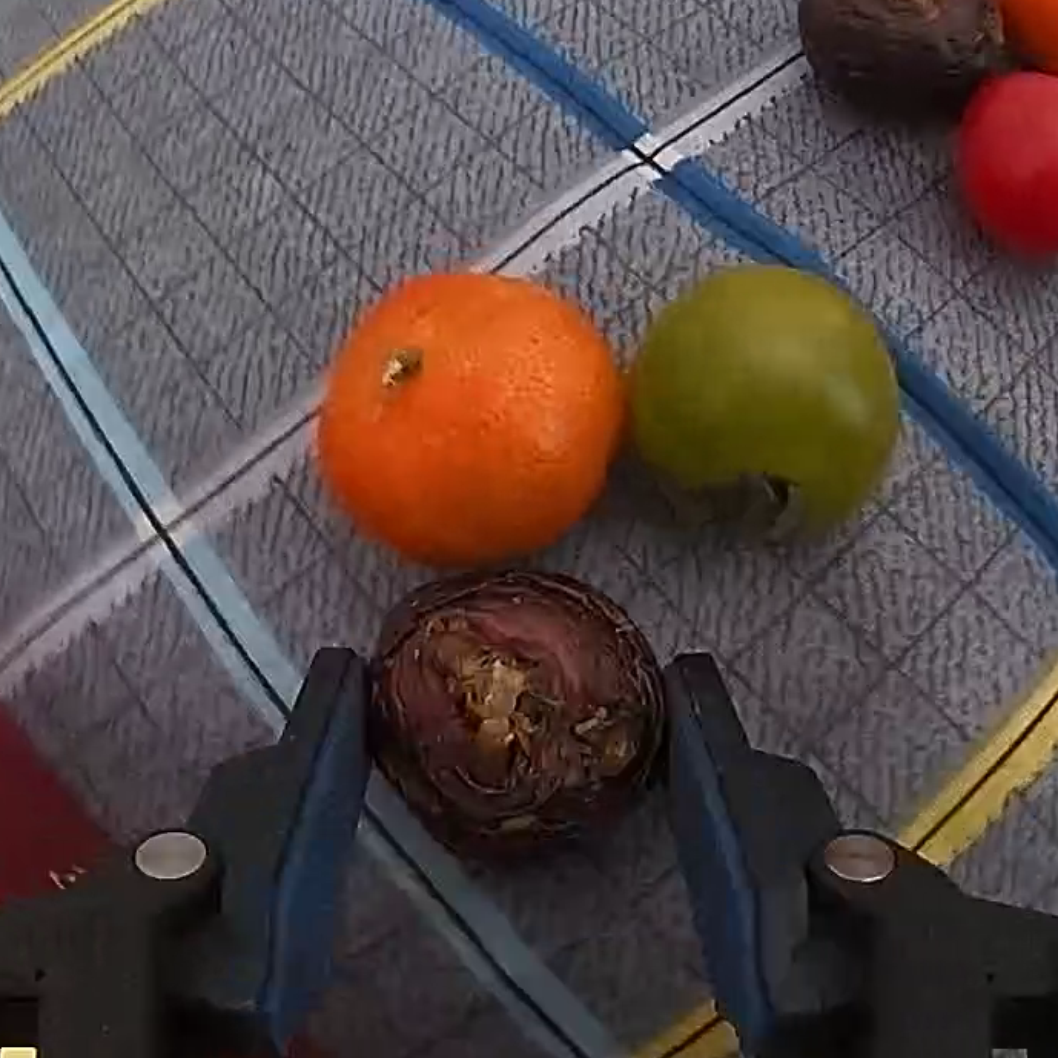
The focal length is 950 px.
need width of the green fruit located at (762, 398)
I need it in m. 0.036 metres
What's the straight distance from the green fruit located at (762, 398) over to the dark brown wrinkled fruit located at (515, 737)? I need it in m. 0.049 metres
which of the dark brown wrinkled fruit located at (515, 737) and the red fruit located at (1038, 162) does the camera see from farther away the red fruit
